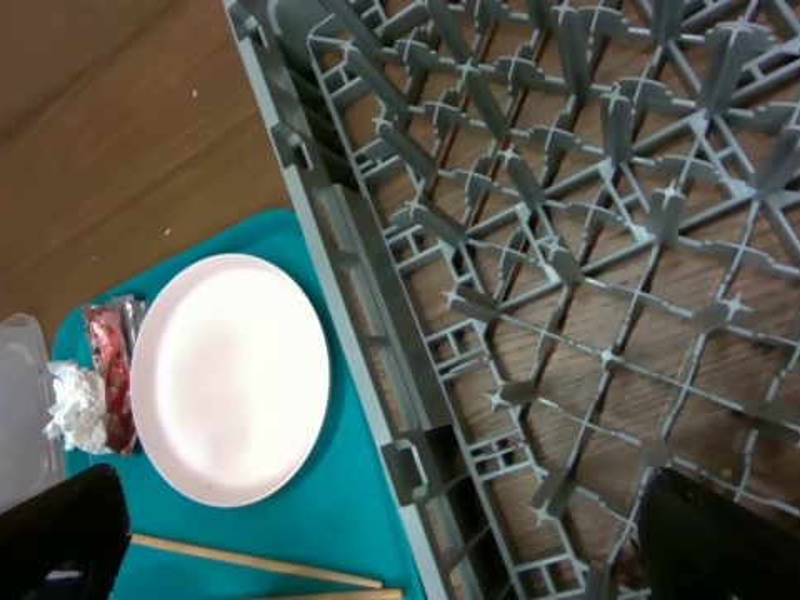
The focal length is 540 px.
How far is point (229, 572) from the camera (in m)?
0.404
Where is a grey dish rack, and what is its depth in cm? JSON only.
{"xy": [705, 149], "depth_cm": 28.9}
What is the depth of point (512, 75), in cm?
33.3
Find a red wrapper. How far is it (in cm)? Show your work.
Pixel: (102, 317)
Edge pixels: (101, 308), (127, 454)
Apparent size = √((127 − 101)² + (454 − 308)²) = 148 px
Real size ≈ 12.4 cm
Distance from the camera = focal length × real size / apparent size = 540 × 12.4 / 148 = 45.2 cm
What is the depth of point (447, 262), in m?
0.348
